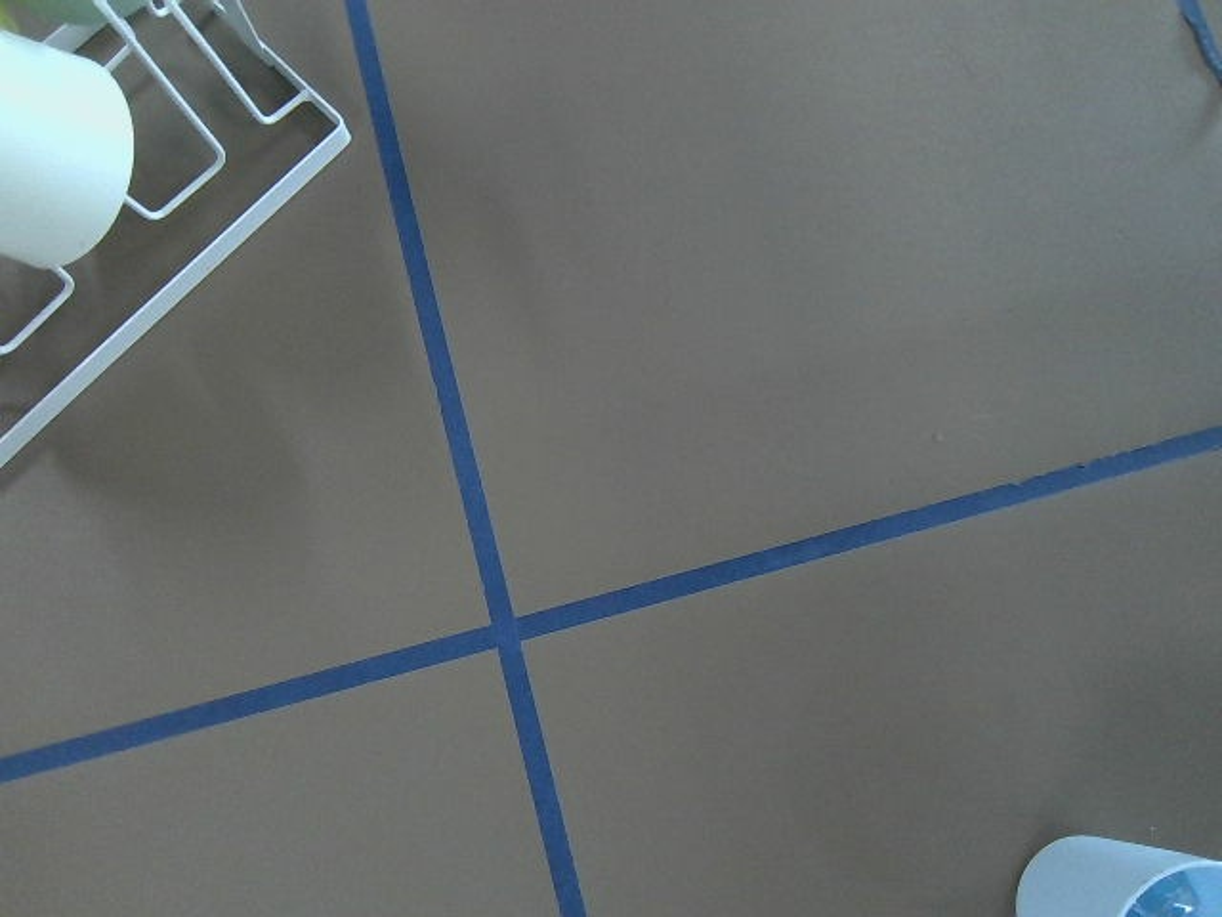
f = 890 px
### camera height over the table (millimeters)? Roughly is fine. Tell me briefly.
The camera is 384 millimeters above the table.

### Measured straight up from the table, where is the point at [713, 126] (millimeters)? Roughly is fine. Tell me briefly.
The point at [713, 126] is 0 millimeters above the table.

